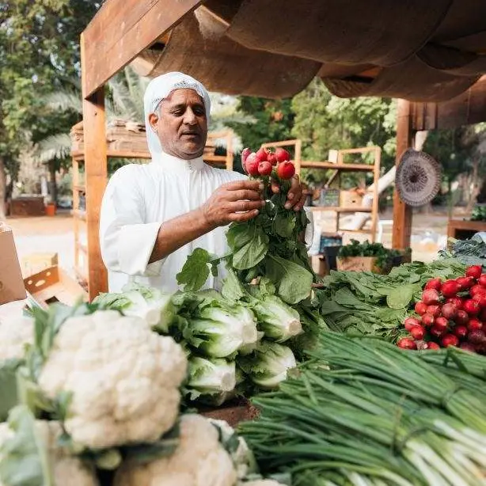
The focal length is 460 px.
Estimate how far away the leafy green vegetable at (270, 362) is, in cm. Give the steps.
Edge pixels: (250, 379), (291, 350)
Physical size: about 20.2 cm
Apparent size = sqrt((291 - 250)^2 + (379 - 350)^2) = 50 px
Distance from the camera = focal length * physical size / apparent size = 460 * 20.2 / 50 = 185.8 cm
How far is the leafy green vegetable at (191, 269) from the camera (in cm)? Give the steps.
Edge pixels: (208, 251), (184, 290)
Physical size: about 20.1 cm
Apparent size = sqrt((208 - 184)^2 + (290 - 251)^2) = 46 px
Distance from the camera = focal length * physical size / apparent size = 460 * 20.1 / 46 = 201.0 cm
